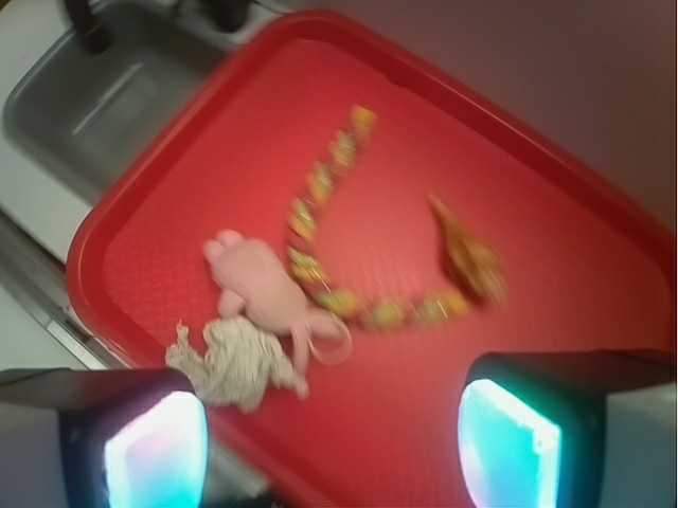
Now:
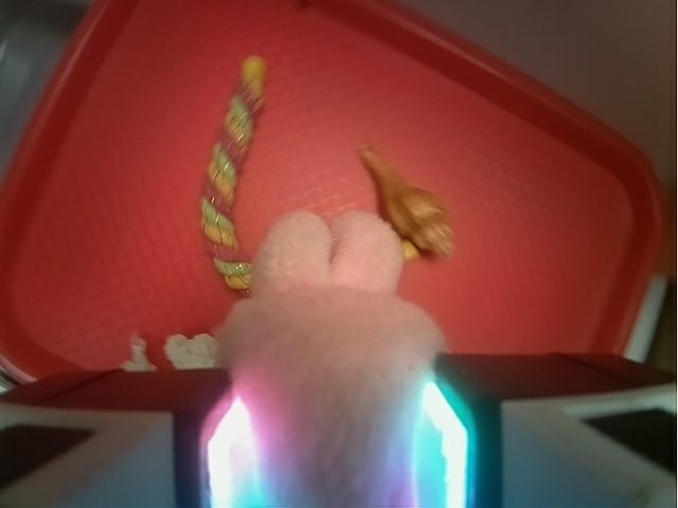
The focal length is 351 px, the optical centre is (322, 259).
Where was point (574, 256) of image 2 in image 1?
[619, 327]
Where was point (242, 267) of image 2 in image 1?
[314, 272]
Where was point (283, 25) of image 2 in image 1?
[380, 94]
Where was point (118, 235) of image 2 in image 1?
[213, 231]
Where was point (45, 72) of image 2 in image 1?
[183, 96]
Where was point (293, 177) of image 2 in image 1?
[370, 211]
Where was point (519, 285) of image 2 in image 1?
[565, 345]
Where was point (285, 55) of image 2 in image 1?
[378, 116]
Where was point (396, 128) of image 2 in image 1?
[463, 187]
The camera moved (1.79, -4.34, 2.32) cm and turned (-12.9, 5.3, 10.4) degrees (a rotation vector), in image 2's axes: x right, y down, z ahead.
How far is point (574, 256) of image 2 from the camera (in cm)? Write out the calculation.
Match in image 1: (619, 327)
Lens distortion: too large to triangulate
Depth by eye: about 24.3 cm
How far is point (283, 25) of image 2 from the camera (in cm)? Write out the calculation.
Match in image 1: (380, 94)
Lens distortion: too large to triangulate
Depth by eye: about 21.9 cm
